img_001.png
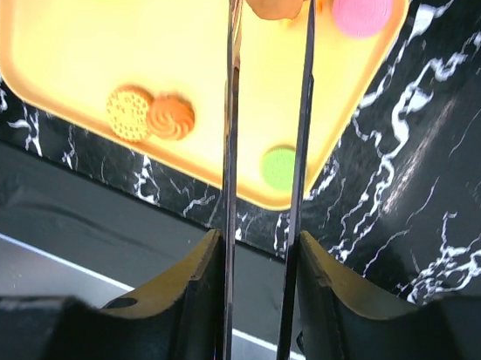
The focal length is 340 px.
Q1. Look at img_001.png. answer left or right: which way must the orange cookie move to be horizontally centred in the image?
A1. Right

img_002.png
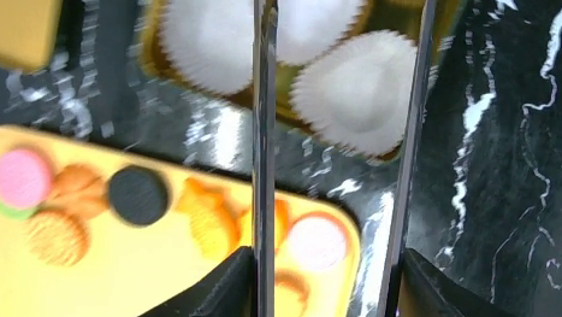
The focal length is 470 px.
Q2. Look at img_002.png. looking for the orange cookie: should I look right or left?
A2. Left

